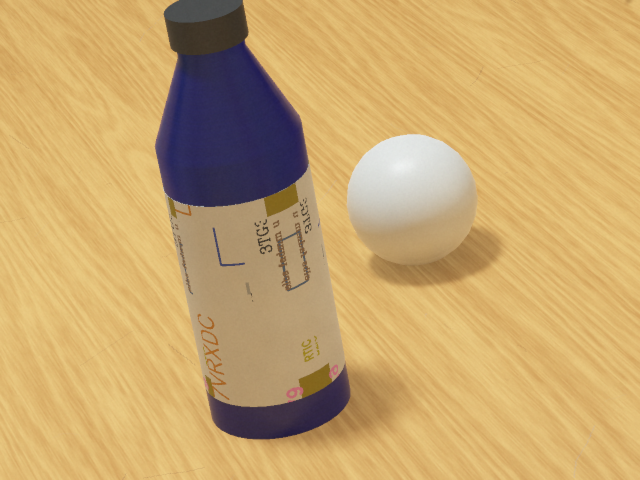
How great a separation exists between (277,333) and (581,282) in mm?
159

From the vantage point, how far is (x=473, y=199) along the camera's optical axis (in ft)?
3.619

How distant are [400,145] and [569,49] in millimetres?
239

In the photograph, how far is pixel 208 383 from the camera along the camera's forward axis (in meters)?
1.012

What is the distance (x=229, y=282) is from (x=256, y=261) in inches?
0.55

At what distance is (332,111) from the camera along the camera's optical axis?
4.233ft

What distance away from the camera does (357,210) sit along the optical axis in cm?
110.0

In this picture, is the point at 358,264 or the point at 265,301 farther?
the point at 358,264

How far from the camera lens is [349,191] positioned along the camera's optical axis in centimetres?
110.7

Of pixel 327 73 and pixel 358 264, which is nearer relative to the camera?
pixel 358 264

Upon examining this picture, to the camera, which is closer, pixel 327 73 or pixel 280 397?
pixel 280 397

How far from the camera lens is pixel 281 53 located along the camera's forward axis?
4.503ft

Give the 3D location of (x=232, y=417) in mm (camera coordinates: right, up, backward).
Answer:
(-34, -70, -1008)

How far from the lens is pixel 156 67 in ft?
4.541

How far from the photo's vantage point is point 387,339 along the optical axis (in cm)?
106.4

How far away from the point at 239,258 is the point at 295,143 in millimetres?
48

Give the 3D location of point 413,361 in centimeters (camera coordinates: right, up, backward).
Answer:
(3.8, -4.9, -104.4)
